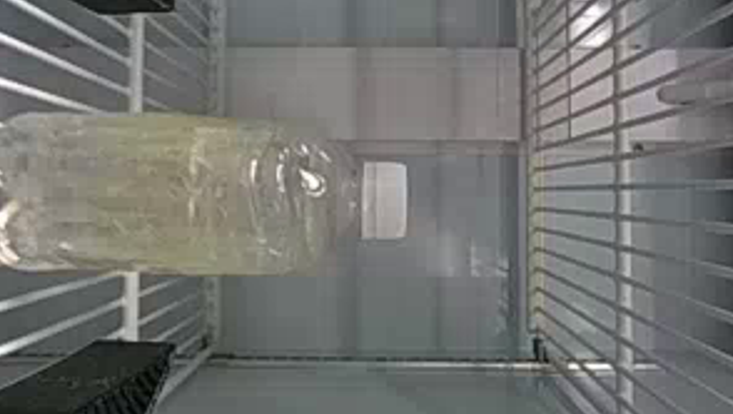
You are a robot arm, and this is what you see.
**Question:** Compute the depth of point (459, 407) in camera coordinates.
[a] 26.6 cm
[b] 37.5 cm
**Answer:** [b] 37.5 cm

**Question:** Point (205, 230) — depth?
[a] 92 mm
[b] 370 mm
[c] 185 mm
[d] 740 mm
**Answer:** [c] 185 mm

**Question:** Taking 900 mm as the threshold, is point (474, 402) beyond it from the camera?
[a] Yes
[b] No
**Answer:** [b] No

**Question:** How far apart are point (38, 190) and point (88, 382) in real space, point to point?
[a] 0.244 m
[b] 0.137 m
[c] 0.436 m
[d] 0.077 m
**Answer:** [d] 0.077 m

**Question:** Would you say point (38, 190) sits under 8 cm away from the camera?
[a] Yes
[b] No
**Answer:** [b] No

